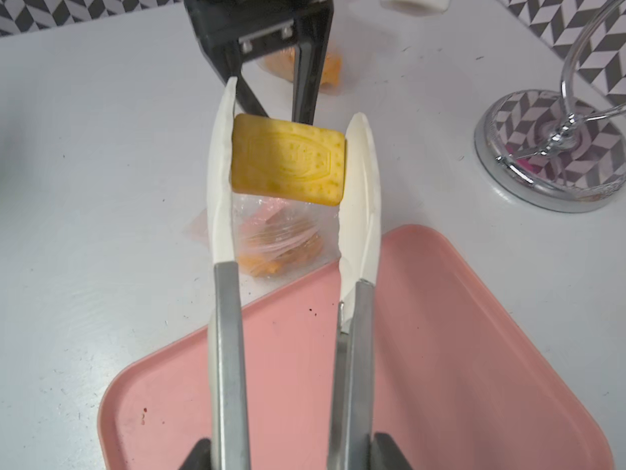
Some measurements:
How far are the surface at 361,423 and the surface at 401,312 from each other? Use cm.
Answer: 23 cm.
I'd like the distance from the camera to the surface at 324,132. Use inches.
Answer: 6 in.
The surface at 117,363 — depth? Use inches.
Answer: 9 in.
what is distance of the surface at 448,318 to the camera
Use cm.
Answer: 30 cm.
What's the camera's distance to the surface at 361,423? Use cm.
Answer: 8 cm.
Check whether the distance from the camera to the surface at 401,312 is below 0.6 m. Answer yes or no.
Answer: Yes.
